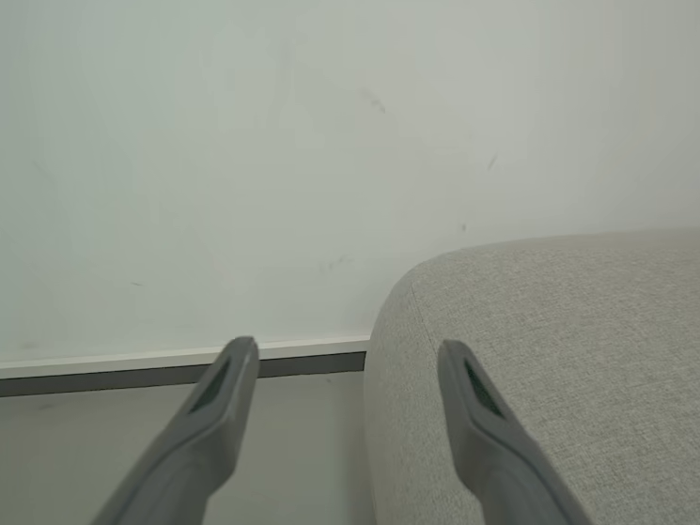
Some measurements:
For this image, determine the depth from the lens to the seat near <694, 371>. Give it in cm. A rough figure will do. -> It's 24 centimeters away.
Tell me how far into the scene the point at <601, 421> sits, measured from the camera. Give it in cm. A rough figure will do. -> Close to 23 centimeters.
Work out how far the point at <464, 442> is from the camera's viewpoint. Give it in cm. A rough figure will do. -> It's about 8 centimeters away.
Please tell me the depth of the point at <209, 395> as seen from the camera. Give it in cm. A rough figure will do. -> The point at <209, 395> sits about 9 centimeters away.
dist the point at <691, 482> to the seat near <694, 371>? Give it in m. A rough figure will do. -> Roughly 0.07 meters in a straight line.
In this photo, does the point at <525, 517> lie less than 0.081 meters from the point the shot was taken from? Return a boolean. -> true
